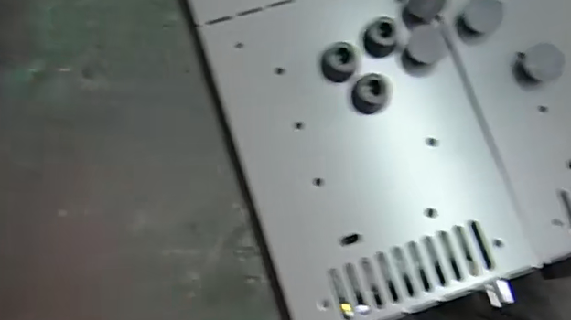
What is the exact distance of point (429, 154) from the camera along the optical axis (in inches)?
12.96

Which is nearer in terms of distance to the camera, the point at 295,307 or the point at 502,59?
the point at 295,307

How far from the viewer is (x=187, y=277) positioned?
320mm

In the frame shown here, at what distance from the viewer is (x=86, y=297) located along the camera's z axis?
0.32 m

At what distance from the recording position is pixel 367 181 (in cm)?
32.2

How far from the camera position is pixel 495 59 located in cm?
33.8

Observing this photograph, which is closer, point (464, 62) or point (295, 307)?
point (295, 307)

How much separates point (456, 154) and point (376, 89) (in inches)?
2.51

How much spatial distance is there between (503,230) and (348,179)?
9.8 centimetres

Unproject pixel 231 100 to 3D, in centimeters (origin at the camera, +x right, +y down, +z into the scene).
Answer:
(-3.3, -3.7, 32.9)

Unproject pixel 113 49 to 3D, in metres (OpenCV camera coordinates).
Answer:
(-0.113, -0.072, 0.350)

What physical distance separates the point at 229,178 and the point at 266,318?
0.286ft

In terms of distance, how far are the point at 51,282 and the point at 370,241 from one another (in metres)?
0.19

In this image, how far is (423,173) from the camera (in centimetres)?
32.7

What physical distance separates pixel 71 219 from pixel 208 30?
0.14m

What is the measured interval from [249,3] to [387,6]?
0.09 meters

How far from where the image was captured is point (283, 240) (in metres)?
0.31

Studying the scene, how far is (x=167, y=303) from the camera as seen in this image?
12.50 inches

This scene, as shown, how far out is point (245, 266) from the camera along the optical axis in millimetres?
322

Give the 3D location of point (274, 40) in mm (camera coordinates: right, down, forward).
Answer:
(-7, -76, 339)
